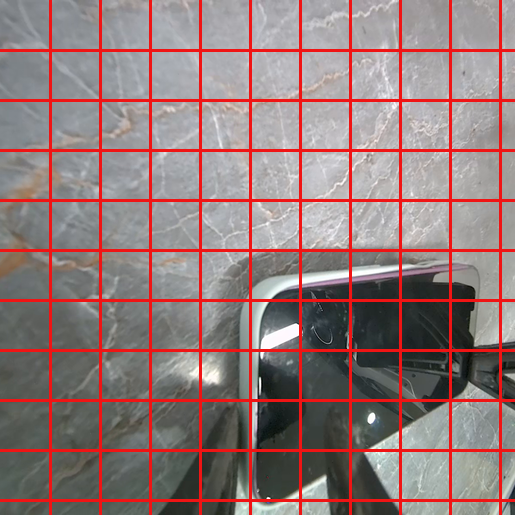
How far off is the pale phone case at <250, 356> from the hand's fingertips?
0.9 inches
